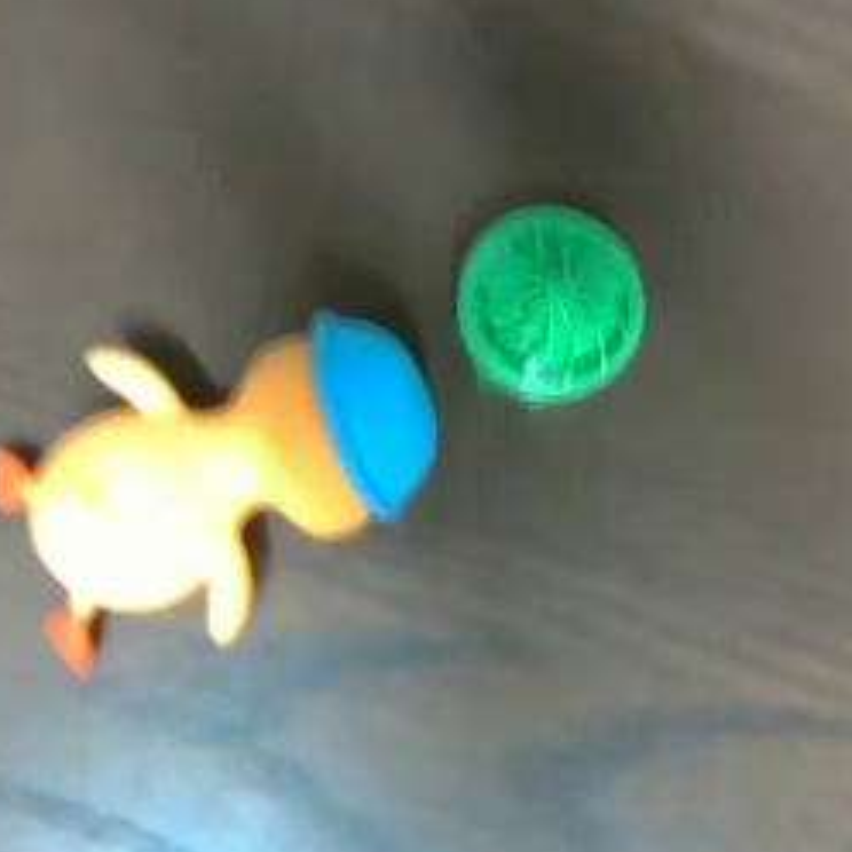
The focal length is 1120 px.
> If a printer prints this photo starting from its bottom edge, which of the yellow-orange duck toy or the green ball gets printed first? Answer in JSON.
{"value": "the yellow-orange duck toy"}
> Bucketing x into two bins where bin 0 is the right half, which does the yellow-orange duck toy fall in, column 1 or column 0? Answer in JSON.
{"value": "column 1"}
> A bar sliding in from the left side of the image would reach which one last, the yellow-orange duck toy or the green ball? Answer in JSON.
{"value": "the green ball"}
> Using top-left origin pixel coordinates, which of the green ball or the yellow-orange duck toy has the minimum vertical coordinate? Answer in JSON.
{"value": "the green ball"}
